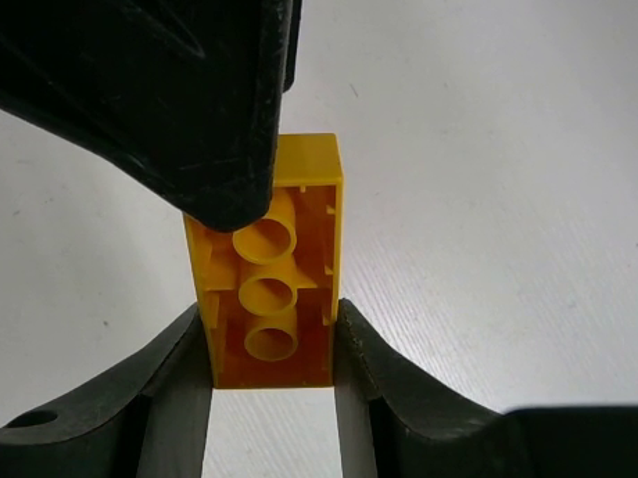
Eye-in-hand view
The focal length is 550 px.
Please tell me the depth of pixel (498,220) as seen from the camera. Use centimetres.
36.9 centimetres.
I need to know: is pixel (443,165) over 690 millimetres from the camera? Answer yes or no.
No.
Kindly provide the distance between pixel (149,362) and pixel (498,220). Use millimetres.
311 millimetres.
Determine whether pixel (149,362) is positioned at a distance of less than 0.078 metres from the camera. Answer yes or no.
No.
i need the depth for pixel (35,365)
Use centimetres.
30.5 centimetres.
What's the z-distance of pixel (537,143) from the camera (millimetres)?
383 millimetres.
